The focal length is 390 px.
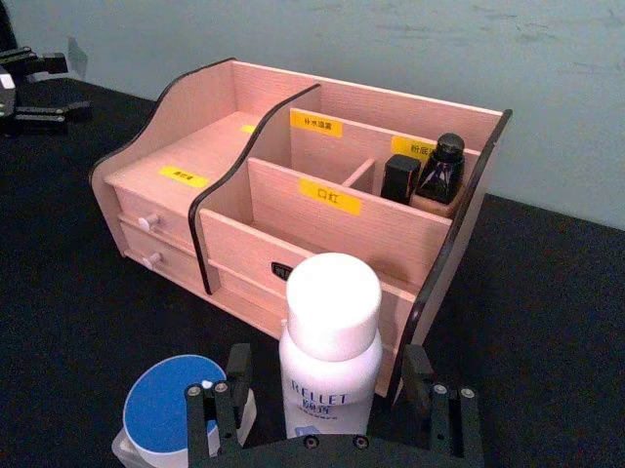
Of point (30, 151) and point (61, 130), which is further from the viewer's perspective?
point (30, 151)

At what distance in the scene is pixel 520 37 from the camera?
35.7 centimetres

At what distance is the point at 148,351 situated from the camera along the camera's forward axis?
28.4cm

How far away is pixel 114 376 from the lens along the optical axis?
26.8 cm

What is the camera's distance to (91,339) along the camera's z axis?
29.1cm

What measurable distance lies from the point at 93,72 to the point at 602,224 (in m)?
0.861

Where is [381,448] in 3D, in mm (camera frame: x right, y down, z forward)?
(19, 56, 100)

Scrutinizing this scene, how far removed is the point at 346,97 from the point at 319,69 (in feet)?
0.529

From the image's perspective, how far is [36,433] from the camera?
23.8cm

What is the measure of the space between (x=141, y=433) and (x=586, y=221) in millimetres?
448

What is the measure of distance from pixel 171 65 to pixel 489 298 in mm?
579

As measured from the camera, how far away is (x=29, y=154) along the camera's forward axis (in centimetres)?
52.2

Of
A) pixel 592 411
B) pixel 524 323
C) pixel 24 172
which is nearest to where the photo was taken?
pixel 592 411

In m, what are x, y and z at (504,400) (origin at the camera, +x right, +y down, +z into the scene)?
(0.129, 0.111, 0.253)

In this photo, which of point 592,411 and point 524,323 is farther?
point 524,323

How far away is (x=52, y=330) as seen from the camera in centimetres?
29.8

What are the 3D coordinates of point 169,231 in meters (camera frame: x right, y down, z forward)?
(-0.113, -0.002, 0.310)

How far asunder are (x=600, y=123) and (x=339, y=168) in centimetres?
25.6

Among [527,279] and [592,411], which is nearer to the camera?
[592,411]

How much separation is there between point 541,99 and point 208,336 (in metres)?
0.380

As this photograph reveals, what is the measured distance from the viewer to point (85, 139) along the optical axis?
1.838 feet

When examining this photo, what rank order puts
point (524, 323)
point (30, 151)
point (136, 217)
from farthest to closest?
1. point (30, 151)
2. point (136, 217)
3. point (524, 323)

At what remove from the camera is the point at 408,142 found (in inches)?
11.08
